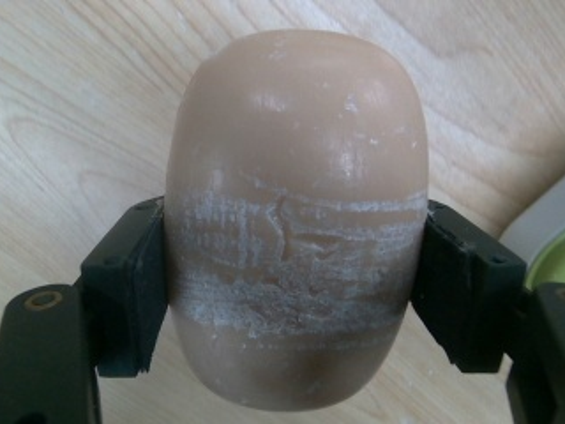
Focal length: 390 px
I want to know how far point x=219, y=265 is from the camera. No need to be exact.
0.08 m.
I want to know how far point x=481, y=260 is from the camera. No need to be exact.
0.07 m.
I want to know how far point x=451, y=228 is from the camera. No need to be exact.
0.08 m.
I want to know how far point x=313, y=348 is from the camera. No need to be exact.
0.08 m.
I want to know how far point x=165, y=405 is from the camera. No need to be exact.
0.18 m.
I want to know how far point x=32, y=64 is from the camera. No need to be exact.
0.13 m.
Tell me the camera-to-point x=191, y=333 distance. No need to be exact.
0.08 m.
